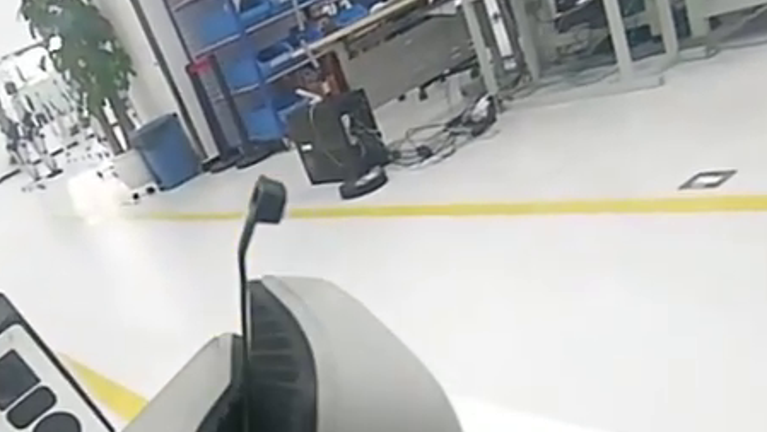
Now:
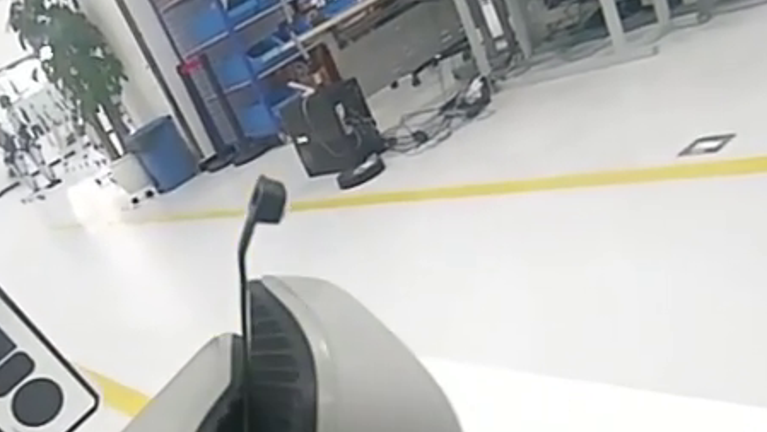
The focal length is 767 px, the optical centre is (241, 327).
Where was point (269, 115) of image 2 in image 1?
[274, 119]
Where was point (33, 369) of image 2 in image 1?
[54, 403]
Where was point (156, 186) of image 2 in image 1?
[158, 183]
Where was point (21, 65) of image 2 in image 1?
[29, 53]
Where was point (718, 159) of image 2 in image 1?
[720, 195]
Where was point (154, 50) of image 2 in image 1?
[164, 47]
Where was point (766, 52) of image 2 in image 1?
out of view
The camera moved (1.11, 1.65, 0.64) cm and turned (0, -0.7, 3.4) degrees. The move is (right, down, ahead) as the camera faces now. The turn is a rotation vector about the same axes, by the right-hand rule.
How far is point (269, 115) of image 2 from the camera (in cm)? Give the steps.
Match in image 1: (274, 119)
Lens distortion: small
Corrected for the turn = (274, 119) rotated by (0, 0.7, -3.4) degrees = (271, 117)
Shift in x = 271 - 269 = 2 px, too small to triangulate
Estimated depth ~ 501.8 cm
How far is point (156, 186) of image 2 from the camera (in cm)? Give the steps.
Match in image 1: (158, 183)
Lens distortion: small
Corrected for the turn = (158, 183) rotated by (0, 0.7, -3.4) degrees = (159, 188)
Shift in x = 159 - 156 = 3 px, too small to triangulate
Estimated depth ~ 559.0 cm
